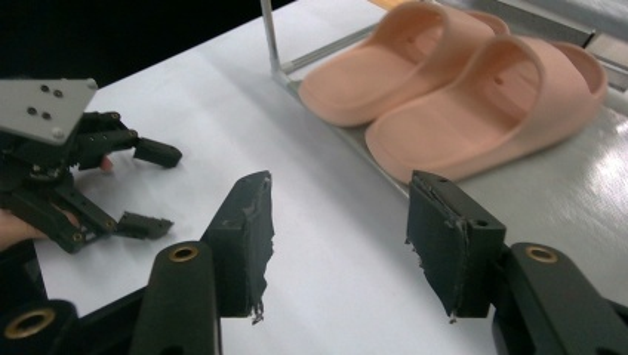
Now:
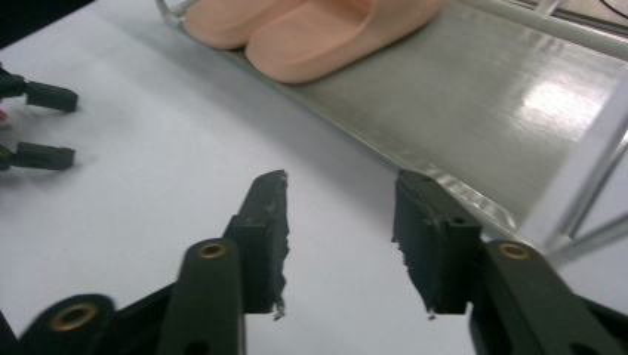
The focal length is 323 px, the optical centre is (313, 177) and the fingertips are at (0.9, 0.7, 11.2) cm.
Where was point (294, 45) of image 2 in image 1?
[423, 144]
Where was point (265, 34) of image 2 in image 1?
[389, 123]
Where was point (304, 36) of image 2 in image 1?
[436, 135]
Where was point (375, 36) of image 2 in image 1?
[517, 145]
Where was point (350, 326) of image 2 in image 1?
out of view
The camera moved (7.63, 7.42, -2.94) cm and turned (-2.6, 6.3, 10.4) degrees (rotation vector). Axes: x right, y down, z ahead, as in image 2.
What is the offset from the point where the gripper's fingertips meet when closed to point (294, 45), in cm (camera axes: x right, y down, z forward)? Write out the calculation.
In image 1: (423, 144)
Lens distortion: small
With the camera's turn undone = (423, 144) rotated by (2.6, -6.3, -10.4) degrees = (377, 115)
Shift in x = 377 − 294 = 83 px
Pixels from centre = 377 − 313 = 64 px
Depth = (focal length × move right − pixels from centre × move ahead) ÷ shift = (323 × 7.63 − 64 × (-2.94)) ÷ 83 = (2464.49 − (-188.16)) ÷ 83 = 2652.65 ÷ 83 = 32.0 cm
Right of the camera = (x − centre x) × depth ÷ focal length = (294 − 313) × 32.0 ÷ 323 = -1.9 cm
Down from the camera = (y − centre y) × depth ÷ focal length = (45 − 177) × 32.0 ÷ 323 = -13.1 cm
Offset = (right, down, depth) − fingertips = (-1.9, -13.1, 32.0) − (0.9, 0.7, 11.2) = (-2.8, -13.8, 20.8) cm
Between the fingers? no
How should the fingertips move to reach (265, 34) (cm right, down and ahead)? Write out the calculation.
In image 1: (389, 123)
Lens distortion: small
With the camera's turn undone = (389, 123) rotated by (2.6, -6.3, -10.4) degrees = (341, 99)
Shift in x = 341 − 265 = 76 px
Pixels from centre = 341 − 313 = 28 px
Depth = (focal length × move right − pixels from centre × move ahead) ÷ shift = (323 × 7.63 − 28 × (-2.94)) ÷ 76 = (2464.49 − (-82.32)) ÷ 76 = 2546.81 ÷ 76 = 33.5 cm
Right of the camera = (x − centre x) × depth ÷ focal length = (265 − 313) × 33.5 ÷ 323 = -5.0 cm
Down from the camera = (y − centre y) × depth ÷ focal length = (34 − 177) × 33.5 ÷ 323 = -14.8 cm
Offset = (right, down, depth) − fingertips = (-5.0, -14.8, 33.5) − (0.9, 0.7, 11.2) = (-5.9, -15.5, 22.3) cm
Between the fingers? no
